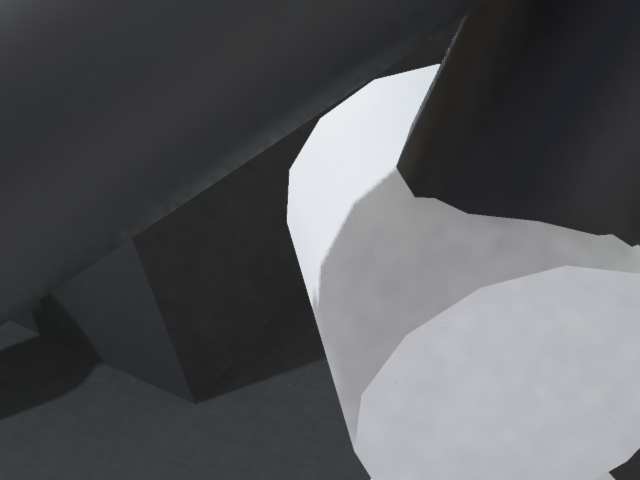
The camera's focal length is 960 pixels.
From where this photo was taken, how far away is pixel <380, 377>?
About 251 millimetres.

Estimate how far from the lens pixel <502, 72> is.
About 247 millimetres.

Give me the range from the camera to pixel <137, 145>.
About 176 millimetres.

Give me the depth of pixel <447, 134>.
About 262 millimetres.

